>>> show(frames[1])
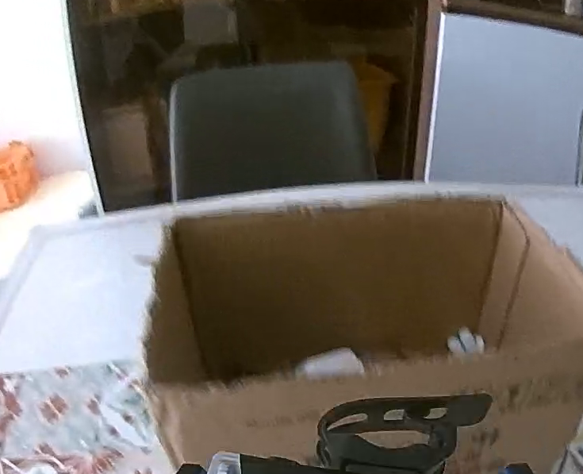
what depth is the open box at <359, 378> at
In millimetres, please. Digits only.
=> 189
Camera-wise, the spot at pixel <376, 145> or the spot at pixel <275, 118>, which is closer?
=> spot at pixel <275, 118>
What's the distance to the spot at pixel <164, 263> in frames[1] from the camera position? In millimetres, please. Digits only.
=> 280
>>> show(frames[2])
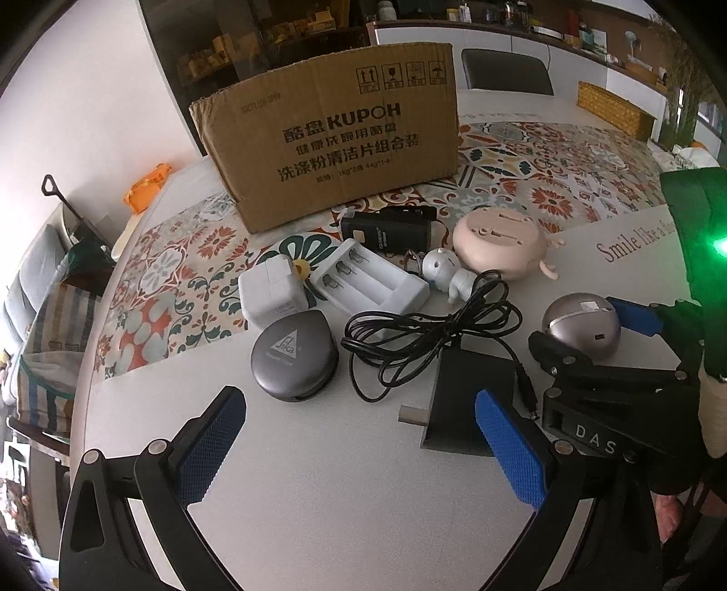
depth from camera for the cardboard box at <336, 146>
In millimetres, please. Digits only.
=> 212
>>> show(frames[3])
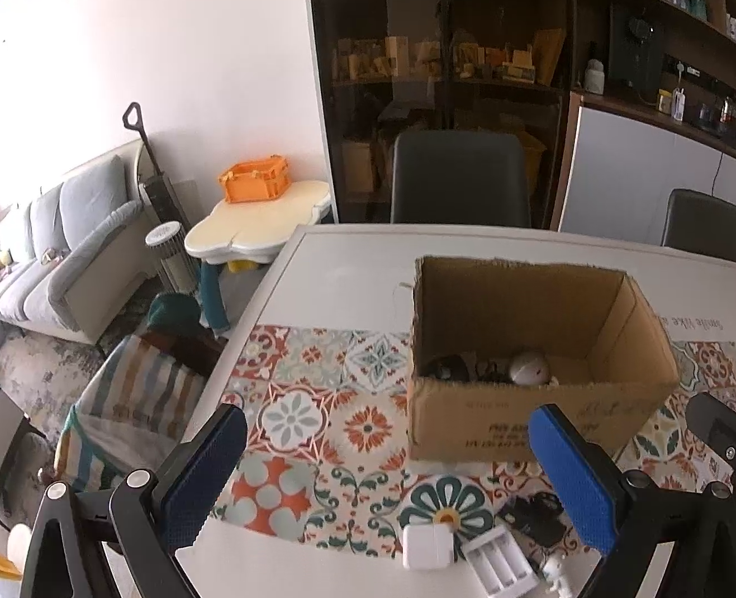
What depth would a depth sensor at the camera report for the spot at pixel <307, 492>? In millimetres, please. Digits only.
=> 313
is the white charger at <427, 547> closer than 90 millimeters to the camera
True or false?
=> false
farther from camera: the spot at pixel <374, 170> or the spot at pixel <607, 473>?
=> spot at pixel <374, 170>
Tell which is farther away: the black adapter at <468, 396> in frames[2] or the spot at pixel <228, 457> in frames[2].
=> spot at pixel <228, 457> in frames[2]
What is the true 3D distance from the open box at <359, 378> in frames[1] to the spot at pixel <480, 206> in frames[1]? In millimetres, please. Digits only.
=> 186
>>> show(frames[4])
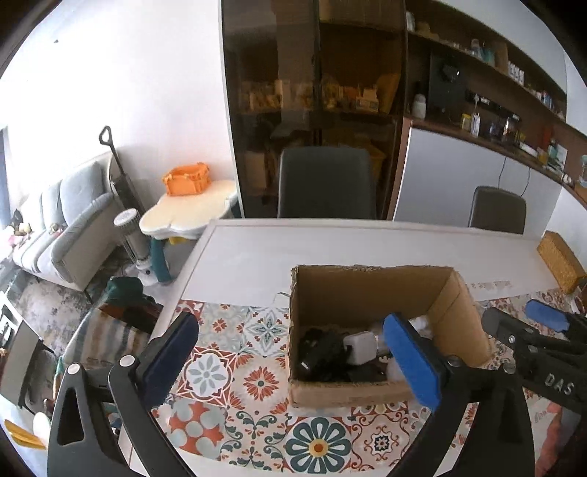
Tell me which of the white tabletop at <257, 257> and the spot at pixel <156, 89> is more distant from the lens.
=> spot at pixel <156, 89>
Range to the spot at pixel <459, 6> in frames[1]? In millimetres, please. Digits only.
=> 977
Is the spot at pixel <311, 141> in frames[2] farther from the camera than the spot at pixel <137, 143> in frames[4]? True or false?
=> false
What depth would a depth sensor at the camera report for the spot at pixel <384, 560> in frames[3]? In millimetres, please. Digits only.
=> 254
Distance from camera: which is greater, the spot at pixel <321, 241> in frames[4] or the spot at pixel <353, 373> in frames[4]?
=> spot at pixel <321, 241> in frames[4]
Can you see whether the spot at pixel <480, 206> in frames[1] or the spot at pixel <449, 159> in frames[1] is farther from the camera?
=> spot at pixel <449, 159> in frames[1]
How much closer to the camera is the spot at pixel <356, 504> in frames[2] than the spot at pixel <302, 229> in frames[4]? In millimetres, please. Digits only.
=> 476
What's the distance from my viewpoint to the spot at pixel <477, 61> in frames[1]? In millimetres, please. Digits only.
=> 1035
